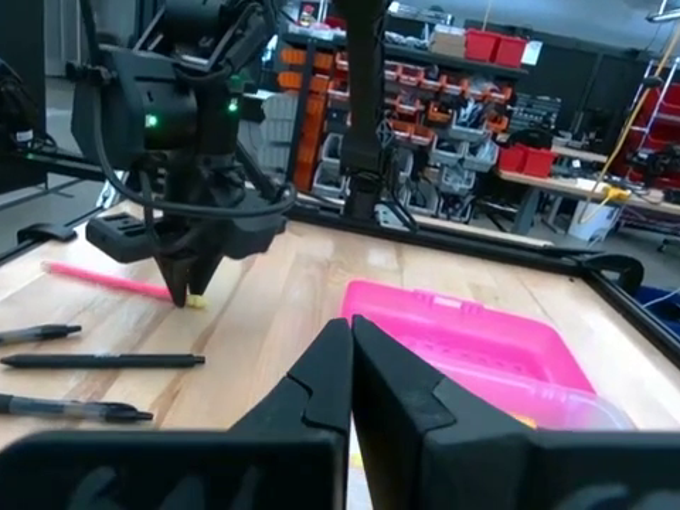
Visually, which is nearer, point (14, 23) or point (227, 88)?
point (227, 88)

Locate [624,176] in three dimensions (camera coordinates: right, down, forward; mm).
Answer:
(1609, -447, 2734)

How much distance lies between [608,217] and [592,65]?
1222 mm

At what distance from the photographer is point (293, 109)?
241.6 cm

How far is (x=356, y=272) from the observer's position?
583 millimetres

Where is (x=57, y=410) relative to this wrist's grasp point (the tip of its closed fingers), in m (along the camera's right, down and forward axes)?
(-0.181, 0.080, 0.166)

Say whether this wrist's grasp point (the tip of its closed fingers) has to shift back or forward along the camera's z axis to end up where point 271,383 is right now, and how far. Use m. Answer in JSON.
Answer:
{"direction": "forward", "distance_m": 0.239}

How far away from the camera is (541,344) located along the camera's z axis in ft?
1.543

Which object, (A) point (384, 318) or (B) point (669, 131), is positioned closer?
(A) point (384, 318)

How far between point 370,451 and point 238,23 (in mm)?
313

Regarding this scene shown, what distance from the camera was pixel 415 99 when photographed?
2105mm

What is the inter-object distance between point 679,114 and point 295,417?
4.346 metres

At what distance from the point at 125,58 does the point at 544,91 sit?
13.182 ft

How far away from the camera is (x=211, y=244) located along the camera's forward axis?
0.368 meters

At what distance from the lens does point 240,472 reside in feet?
0.110

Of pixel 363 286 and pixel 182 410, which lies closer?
pixel 182 410

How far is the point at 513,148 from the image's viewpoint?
7.131ft

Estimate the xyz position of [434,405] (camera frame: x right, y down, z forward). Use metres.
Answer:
(0.013, 0.021, 0.064)

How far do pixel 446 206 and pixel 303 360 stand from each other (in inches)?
88.45

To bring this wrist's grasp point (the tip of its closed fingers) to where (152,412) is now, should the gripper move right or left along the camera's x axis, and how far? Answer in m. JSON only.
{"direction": "left", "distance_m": 0.126}

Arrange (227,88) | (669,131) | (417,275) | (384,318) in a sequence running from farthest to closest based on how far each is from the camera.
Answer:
(669,131) → (417,275) → (384,318) → (227,88)

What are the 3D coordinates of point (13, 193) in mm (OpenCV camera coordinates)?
(-1927, -364, 2539)

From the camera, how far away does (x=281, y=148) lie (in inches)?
97.66

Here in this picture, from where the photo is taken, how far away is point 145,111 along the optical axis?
28.3cm

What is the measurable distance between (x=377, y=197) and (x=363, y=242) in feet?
0.281

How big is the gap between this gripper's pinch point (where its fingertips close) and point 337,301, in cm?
39.1

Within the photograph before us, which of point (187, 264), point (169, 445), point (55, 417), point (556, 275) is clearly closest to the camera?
point (169, 445)
